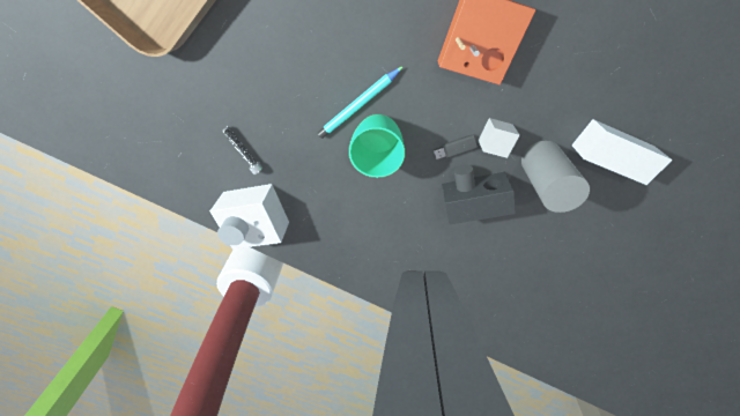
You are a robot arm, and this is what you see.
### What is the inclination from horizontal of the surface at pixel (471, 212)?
About 0 deg

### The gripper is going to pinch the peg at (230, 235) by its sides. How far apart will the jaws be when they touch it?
About 3cm

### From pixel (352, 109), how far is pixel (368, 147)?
About 5cm

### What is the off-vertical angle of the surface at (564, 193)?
About 90 deg

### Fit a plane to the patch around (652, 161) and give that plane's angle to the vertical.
About 90 deg

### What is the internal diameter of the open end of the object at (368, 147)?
About 6cm

